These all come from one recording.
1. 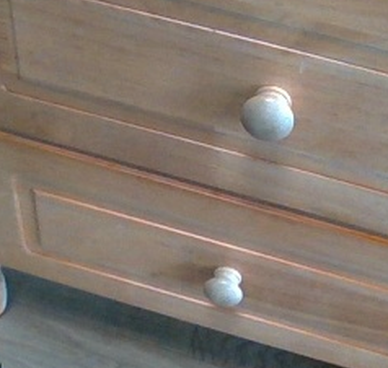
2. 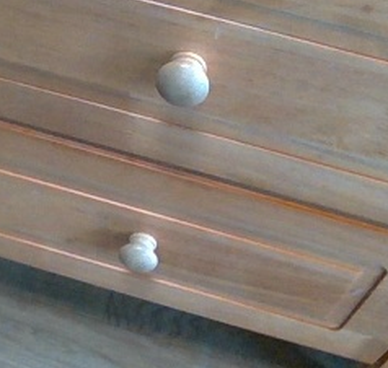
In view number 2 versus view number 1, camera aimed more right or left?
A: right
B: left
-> A: right
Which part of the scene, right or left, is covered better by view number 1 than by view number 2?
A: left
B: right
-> A: left
